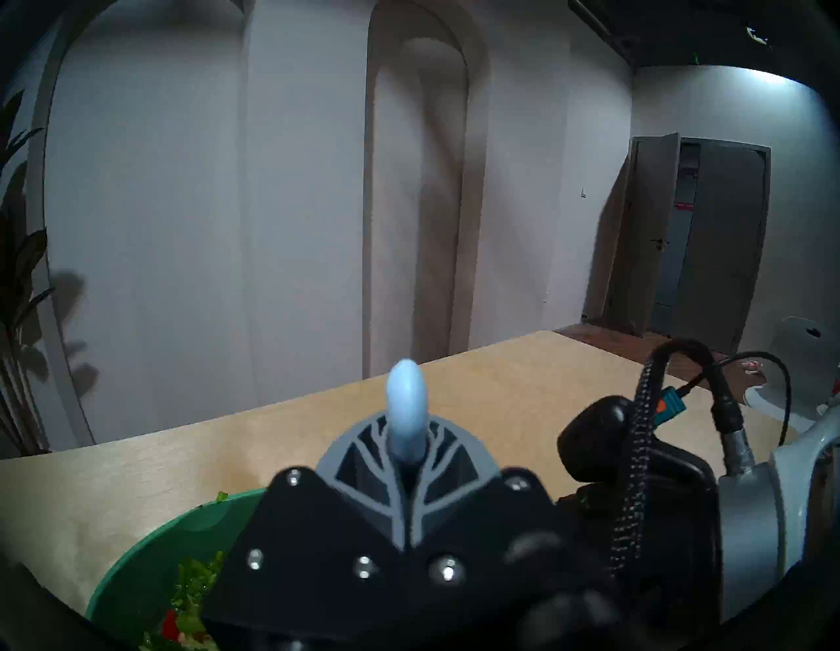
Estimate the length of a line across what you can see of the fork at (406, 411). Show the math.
Physical span ~ 1.3 cm
Edges: (386, 412), (428, 411)
Span in pixels = sqrt((428 - 386)**2 + (412 - 411)**2) = 42 px
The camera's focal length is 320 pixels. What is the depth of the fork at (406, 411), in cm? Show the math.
Distance from the camera = focal length * physical span / span in pixels = 320 * 1.3 / 42 = 9.9 cm
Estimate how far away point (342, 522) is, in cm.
6.4
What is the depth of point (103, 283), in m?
1.056
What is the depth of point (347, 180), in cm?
136.7
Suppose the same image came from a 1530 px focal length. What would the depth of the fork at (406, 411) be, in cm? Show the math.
Distance from the camera = focal length * physical span / span in pixels = 1530 * 1.3 / 42 = 47.4 cm
